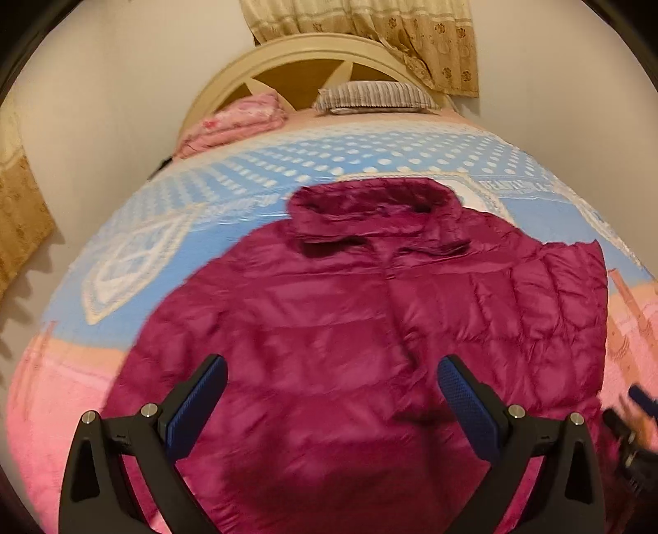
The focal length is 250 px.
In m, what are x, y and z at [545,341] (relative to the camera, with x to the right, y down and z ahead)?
(0.208, 0.057, 0.176)

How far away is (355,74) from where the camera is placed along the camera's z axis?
1.130 meters

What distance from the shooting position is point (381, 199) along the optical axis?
0.370 m

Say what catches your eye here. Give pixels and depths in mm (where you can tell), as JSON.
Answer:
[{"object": "striped pillow", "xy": [372, 96], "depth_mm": 1011}, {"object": "folded pink quilt", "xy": [230, 123], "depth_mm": 984}, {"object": "large magenta quilted jacket", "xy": [350, 311], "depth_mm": 247}, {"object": "cream headboard", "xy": [287, 54]}]

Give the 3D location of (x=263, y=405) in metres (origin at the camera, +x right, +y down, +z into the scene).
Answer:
(-0.053, 0.096, 0.178)

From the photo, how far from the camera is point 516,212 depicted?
1.194 feet

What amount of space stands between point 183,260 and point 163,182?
0.698 meters

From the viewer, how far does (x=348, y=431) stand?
165mm

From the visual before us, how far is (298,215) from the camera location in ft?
0.980

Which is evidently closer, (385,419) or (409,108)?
(385,419)

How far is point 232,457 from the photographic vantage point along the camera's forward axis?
0.150 m

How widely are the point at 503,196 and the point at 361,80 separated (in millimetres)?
1299

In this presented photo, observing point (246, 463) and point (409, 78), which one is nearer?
point (246, 463)

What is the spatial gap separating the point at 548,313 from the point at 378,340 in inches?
7.43

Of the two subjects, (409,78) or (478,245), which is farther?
(409,78)

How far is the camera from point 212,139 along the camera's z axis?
0.990m

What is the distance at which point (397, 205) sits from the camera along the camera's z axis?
0.373m

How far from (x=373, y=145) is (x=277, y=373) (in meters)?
0.672
